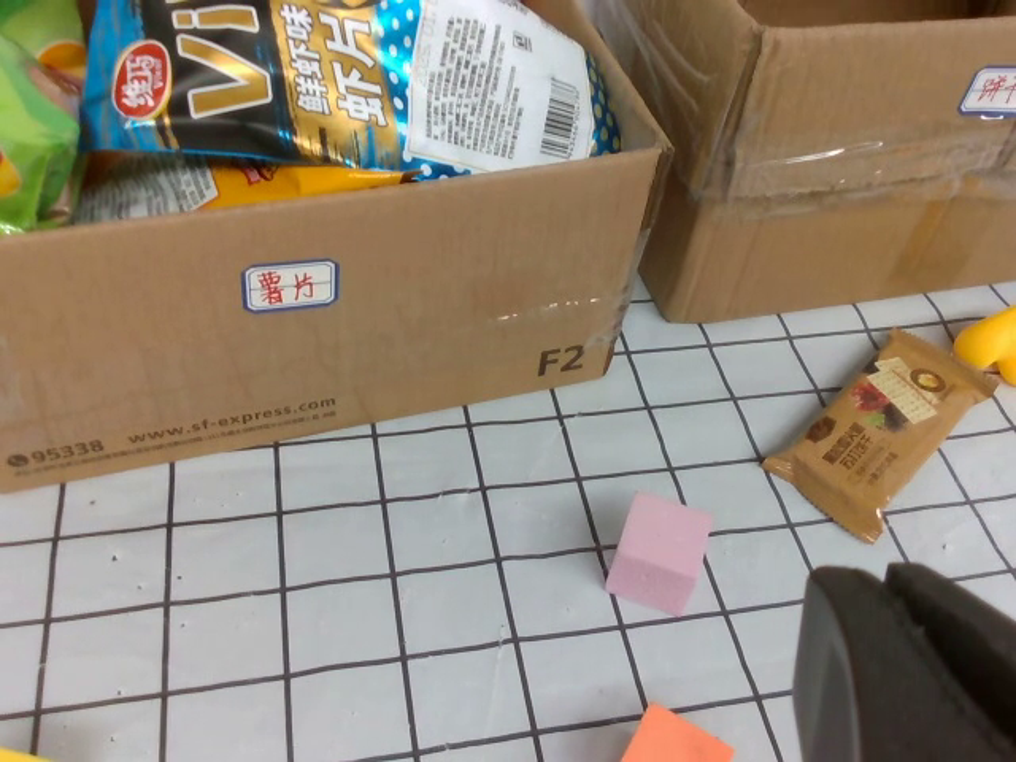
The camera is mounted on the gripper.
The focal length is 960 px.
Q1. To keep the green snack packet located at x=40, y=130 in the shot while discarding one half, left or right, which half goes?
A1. Right.

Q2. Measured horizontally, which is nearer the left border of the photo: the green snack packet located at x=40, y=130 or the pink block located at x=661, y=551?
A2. The green snack packet.

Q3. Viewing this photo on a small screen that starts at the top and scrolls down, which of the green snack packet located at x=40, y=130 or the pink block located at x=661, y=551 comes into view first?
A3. The green snack packet.

